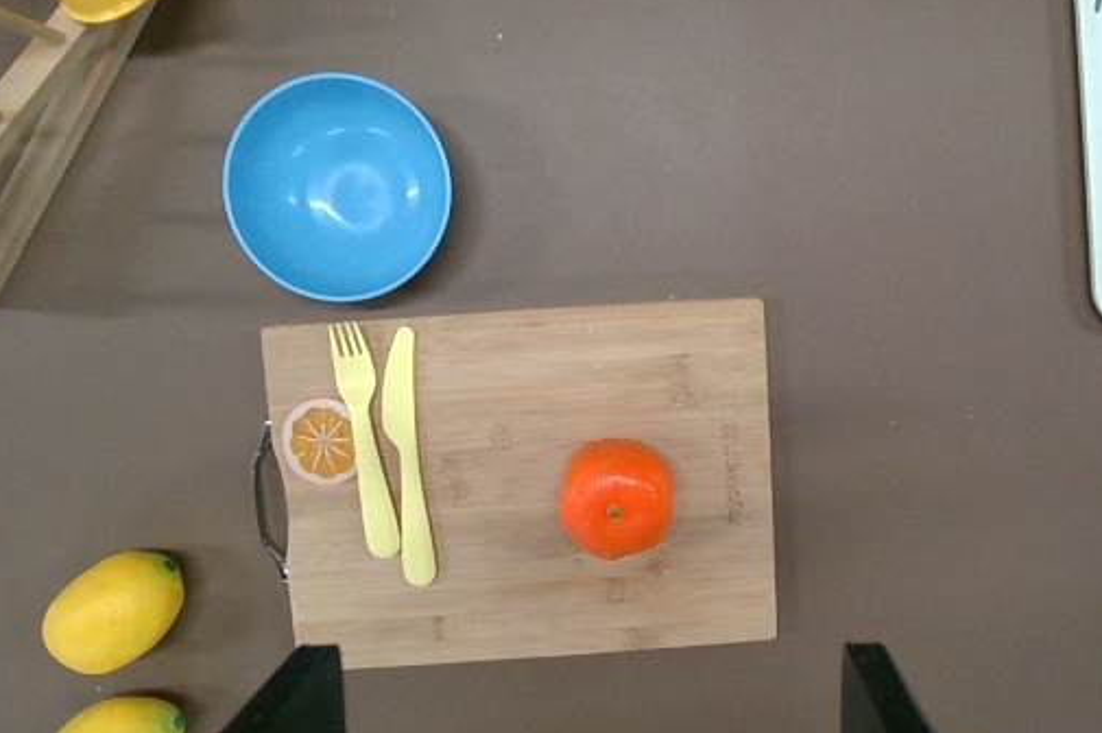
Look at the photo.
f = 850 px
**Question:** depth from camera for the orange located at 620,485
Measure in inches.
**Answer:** About 20.0 in

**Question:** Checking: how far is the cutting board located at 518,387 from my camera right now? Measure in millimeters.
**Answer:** About 558 mm

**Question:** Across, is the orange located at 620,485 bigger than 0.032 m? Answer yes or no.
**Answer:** Yes

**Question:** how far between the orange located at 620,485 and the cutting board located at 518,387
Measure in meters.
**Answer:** About 0.102 m

